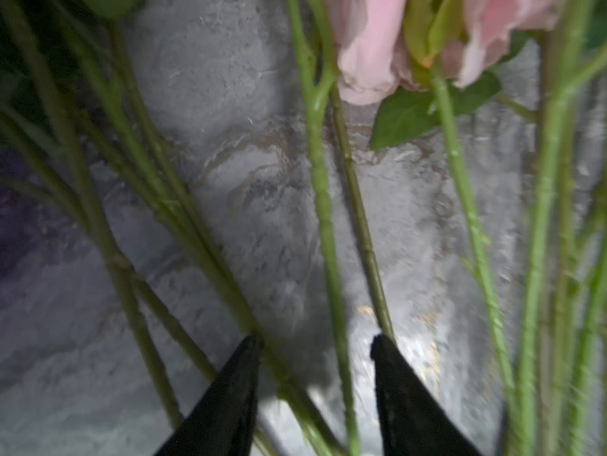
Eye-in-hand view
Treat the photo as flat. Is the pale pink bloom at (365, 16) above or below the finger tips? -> Above.
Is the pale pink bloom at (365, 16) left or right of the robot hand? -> Right.
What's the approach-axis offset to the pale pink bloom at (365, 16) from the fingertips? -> 1.1 in.
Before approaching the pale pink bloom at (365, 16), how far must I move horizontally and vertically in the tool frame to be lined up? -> Right by 0.6 in, then up by 4.0 in.
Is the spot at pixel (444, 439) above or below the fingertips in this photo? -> Below.
